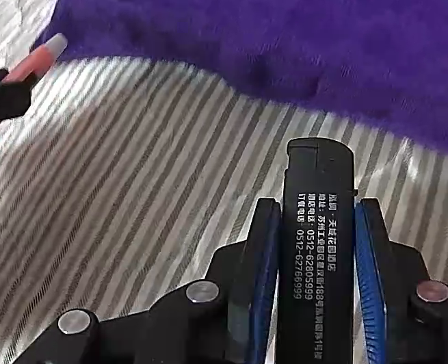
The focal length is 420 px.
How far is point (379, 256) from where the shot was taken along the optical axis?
0.291 ft

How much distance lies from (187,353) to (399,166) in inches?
5.91

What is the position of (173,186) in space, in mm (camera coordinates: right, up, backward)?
(-25, -3, -210)

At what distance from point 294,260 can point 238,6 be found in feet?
0.633

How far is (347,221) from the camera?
0.111m

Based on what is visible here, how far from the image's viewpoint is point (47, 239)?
21.2 cm

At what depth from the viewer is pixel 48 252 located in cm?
20.9

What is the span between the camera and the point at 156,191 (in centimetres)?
21.1

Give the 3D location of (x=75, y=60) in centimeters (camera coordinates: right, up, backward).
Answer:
(-10.4, 7.7, -26.6)

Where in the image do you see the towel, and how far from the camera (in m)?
[343,21], 0.227 m

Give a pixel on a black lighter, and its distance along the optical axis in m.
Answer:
(315, 254), 0.109 m

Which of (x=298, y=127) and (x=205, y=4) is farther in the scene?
(x=205, y=4)

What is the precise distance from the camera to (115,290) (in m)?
0.191

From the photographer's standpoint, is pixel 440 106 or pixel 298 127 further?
pixel 298 127

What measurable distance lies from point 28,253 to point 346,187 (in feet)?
0.574

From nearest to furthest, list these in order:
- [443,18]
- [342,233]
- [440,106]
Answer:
[342,233], [440,106], [443,18]

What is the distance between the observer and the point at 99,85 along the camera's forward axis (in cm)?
25.1

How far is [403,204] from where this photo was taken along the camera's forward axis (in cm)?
17.8

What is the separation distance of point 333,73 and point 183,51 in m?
0.088
